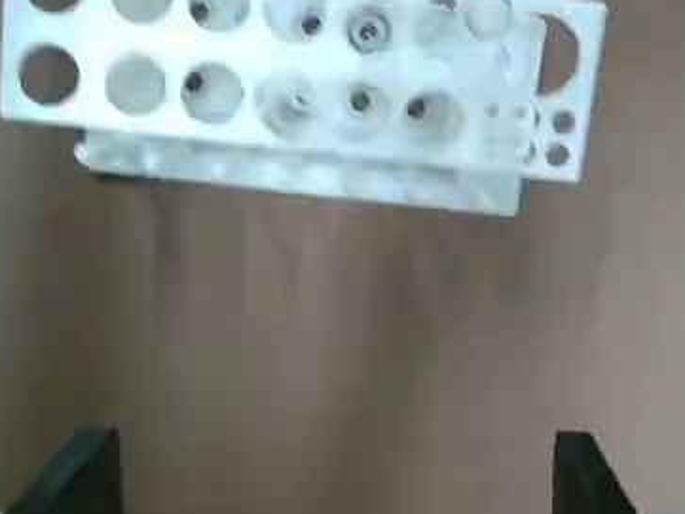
From the end effector fingertips to the white perforated rack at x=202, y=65 it is 166 millimeters.
